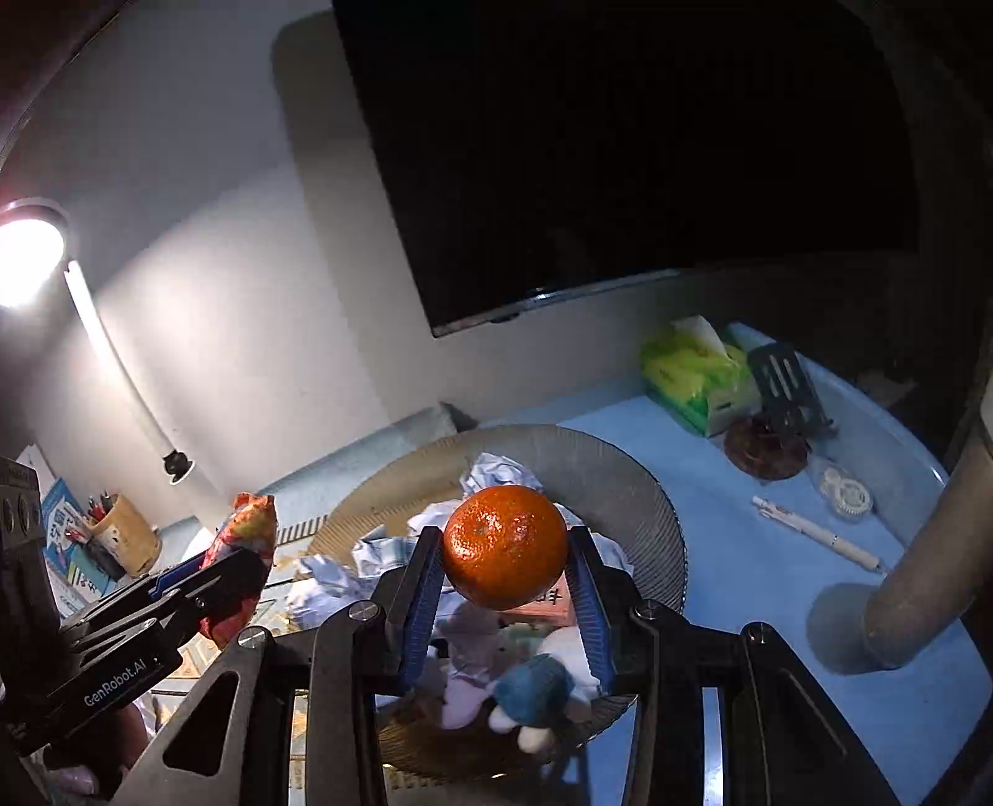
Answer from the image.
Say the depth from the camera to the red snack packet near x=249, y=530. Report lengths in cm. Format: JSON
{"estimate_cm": 14.7}
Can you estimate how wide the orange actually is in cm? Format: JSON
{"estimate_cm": 3.9}
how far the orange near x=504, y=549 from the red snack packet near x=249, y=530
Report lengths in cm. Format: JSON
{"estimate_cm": 12.5}
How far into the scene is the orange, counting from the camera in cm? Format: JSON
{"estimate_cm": 10.8}
